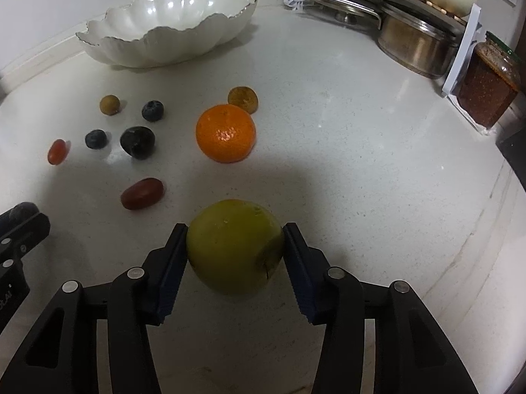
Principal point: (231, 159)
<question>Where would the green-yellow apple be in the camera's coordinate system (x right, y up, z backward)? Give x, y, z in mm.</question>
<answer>(0, -33, -89)</answer>
